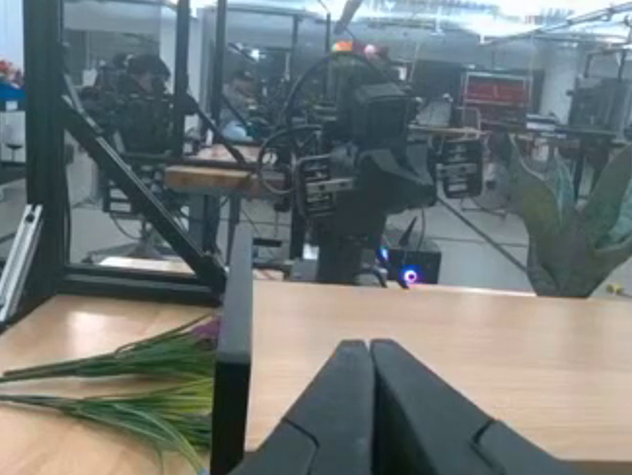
From the camera, how far is the spot at pixel (547,82)?
A: 414.4 cm
B: 206.0 cm
C: 102.4 cm
A
distance camera the spot at pixel (459,312)
A: 37.3 cm
B: 24.7 cm
C: 56.2 cm
D: 84.8 cm
A
Let me know the depth of the spot at pixel (253,413).
A: 11.3 cm
B: 22.4 cm
B
How far away does the spot at pixel (337,380) sit from the point where this was shot?
A: 30.3 cm
B: 8.9 cm
C: 4.8 cm
D: 16.4 cm
B
What's the distance from my viewpoint to the spot at pixel (2,442)?
A: 44.3 cm
B: 87.1 cm
A
At what distance from the camera does the spot at pixel (417,442) appear?
A: 10.8 cm
B: 7.1 cm
B
Checking: how far is the spot at pixel (584,6) from my camera right now?
A: 399.3 cm
B: 770.6 cm
A
